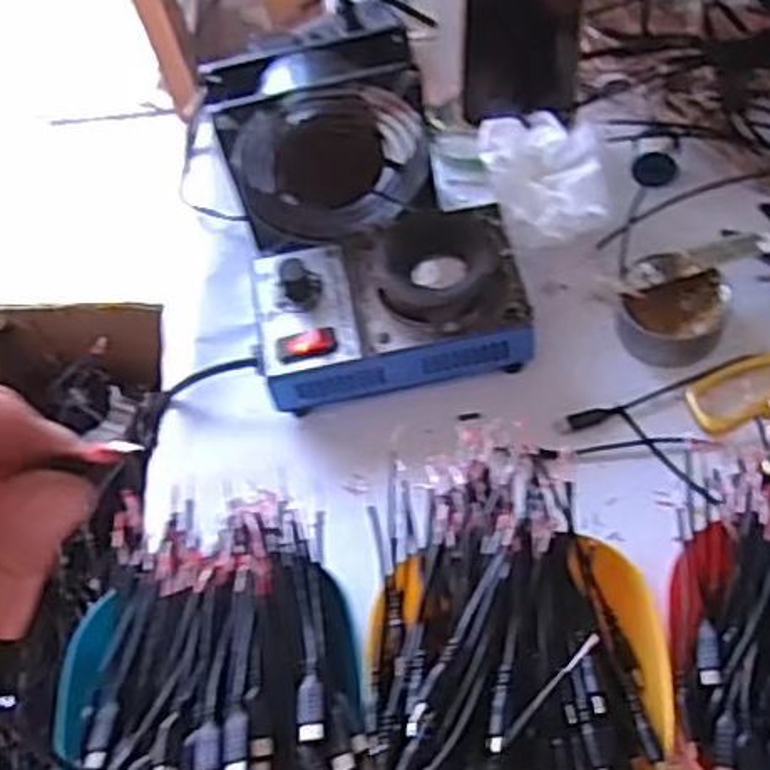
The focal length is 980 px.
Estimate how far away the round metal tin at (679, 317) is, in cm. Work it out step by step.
Edge pixels: (672, 252), (672, 369)
Physical span ≈ 6.7 cm
Span in the image = 369 - 252 = 117 px
Distance = focal length · physical span / span in the image = 980 · 6.7 / 117 = 56.1 cm
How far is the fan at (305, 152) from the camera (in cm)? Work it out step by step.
Edge pixels: (217, 147), (424, 103)
Physical span ≈ 12.6 cm
Span in the image = √((424 - 217)² + (147 - 103)²) = 212 px
Distance = focal length · physical span / span in the image = 980 · 12.6 / 212 = 58.2 cm
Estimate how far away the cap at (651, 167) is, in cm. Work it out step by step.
Edge pixels: (630, 169), (679, 169)
Physical span ≈ 3.1 cm
Span in the image = 679 - 630 = 49 px
Distance = focal length · physical span / span in the image = 980 · 3.1 / 49 = 62.0 cm
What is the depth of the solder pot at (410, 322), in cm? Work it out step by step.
Edge pixels: (258, 338), (525, 285)
Physical span ≈ 15.4 cm
Span in the image = √((525 - 258)² + (338 - 285)²) = 272 px
Distance = focal length · physical span / span in the image = 980 · 15.4 / 272 = 55.5 cm
